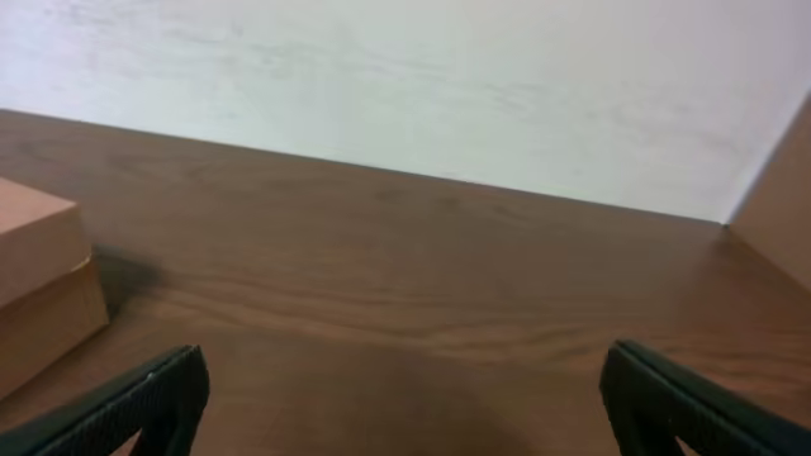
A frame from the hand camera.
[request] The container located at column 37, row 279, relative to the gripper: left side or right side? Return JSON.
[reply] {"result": "left"}
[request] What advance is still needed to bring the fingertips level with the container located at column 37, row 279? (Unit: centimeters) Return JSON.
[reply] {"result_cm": 12.5}
